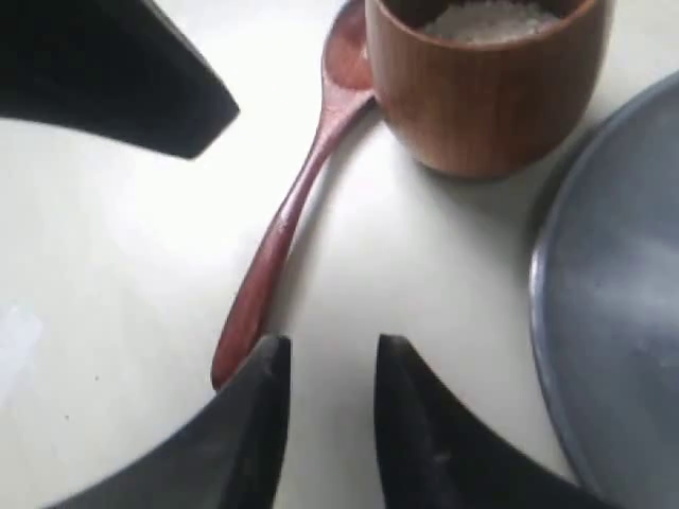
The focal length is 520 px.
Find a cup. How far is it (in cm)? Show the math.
Position in the image: (477, 110)
Opposite edges: (375, 89), (592, 89)
Apparent span = 592 - 375 = 217 px
Physical span ≈ 6.6 cm
Distance = focal length × physical span / apparent span = 520 × 6.6 / 217 = 15.8 cm
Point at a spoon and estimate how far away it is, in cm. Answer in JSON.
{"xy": [345, 68], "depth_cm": 22.6}
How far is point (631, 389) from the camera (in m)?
0.162
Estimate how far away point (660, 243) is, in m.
0.178
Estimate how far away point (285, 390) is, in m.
0.109
